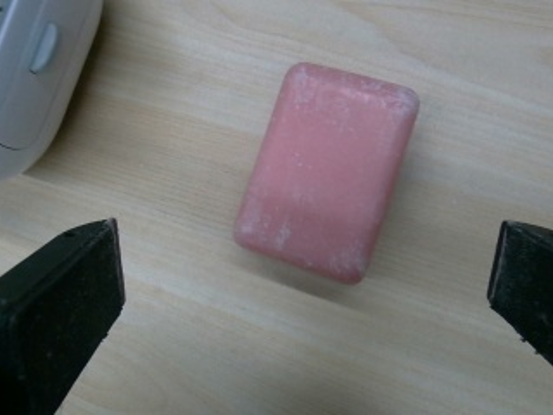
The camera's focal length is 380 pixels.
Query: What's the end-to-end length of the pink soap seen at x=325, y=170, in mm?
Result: 73
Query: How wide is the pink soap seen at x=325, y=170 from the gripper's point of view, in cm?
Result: 5
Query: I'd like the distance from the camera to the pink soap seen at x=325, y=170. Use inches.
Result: 5
